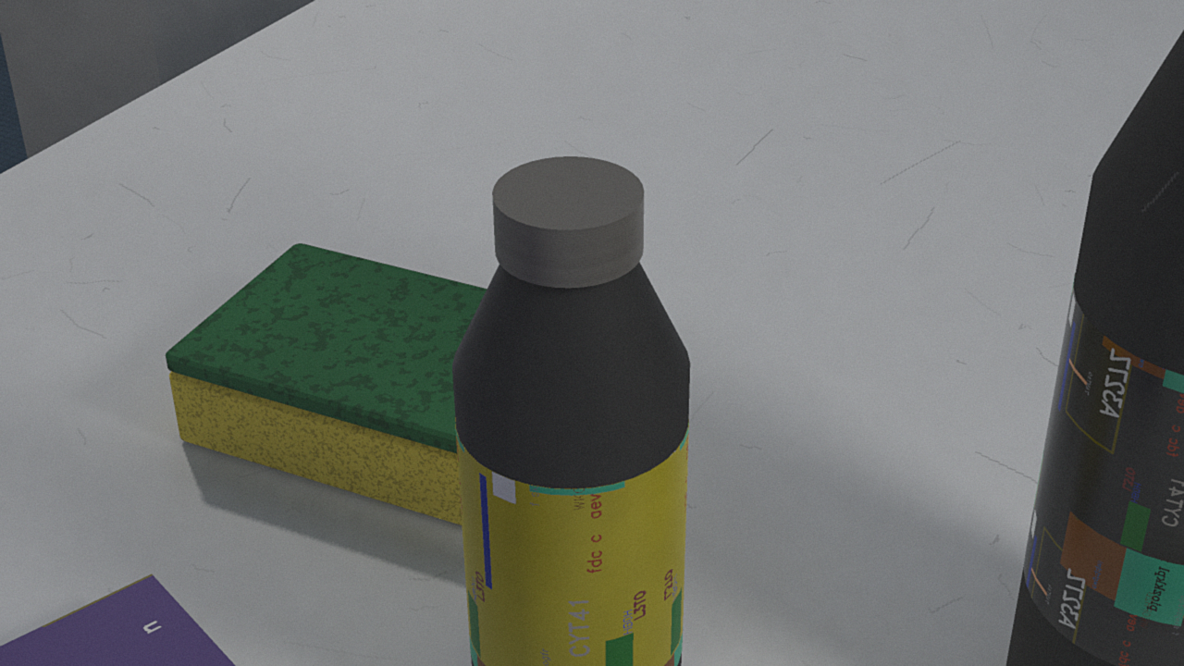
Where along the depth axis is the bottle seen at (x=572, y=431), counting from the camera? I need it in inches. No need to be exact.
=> About 13 inches.
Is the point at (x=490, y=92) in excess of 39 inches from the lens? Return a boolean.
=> False
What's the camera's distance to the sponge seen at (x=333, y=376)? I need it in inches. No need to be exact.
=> About 18 inches.
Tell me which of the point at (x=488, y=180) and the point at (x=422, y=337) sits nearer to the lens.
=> The point at (x=422, y=337).
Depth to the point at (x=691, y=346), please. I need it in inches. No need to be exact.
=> About 21 inches.
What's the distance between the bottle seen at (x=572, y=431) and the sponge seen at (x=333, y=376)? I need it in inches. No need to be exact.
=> About 6 inches.
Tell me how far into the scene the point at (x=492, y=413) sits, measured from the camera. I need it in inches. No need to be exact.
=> About 13 inches.
